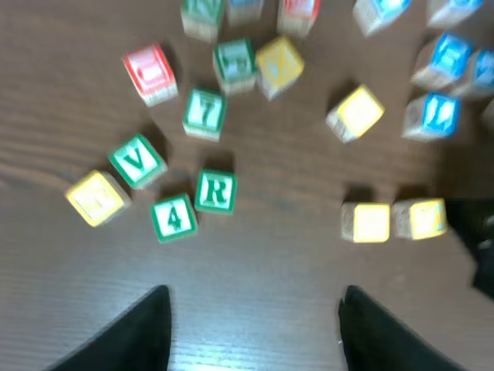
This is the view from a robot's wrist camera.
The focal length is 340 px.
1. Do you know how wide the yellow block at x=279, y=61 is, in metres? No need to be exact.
0.03 metres
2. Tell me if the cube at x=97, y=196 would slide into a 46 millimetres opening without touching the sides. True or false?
true
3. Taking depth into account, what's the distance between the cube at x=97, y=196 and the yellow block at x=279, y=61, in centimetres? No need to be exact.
18 centimetres
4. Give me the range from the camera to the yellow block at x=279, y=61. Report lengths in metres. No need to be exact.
0.27 metres
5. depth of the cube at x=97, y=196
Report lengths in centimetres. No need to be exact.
25 centimetres
